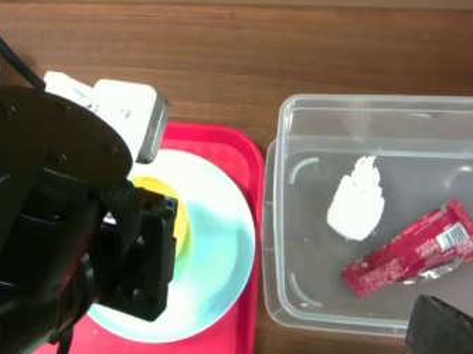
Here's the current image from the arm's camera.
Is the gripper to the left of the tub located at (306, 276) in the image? Yes
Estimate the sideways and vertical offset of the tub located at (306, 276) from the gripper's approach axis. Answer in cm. 11.0 centimetres to the right; 21.8 centimetres down
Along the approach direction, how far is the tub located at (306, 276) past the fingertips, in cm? 26.9 centimetres
